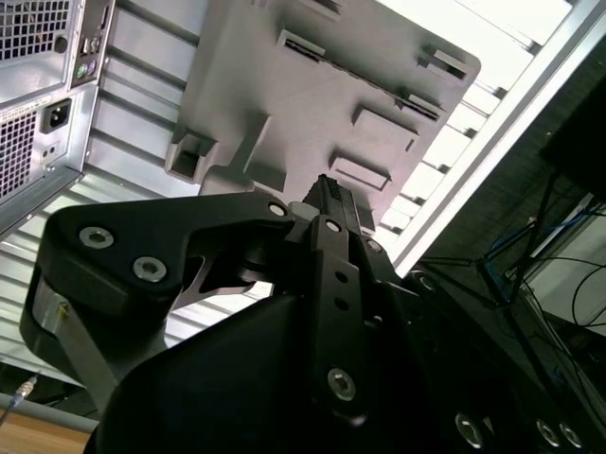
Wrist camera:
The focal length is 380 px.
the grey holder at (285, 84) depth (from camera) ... 12.4 inches.
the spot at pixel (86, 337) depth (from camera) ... 2.7 inches.
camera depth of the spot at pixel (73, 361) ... 2.9 inches.
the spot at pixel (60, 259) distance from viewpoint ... 2.8 inches.
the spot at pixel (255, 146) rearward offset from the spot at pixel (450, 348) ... 7.2 inches.
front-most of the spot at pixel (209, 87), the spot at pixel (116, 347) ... The spot at pixel (116, 347).
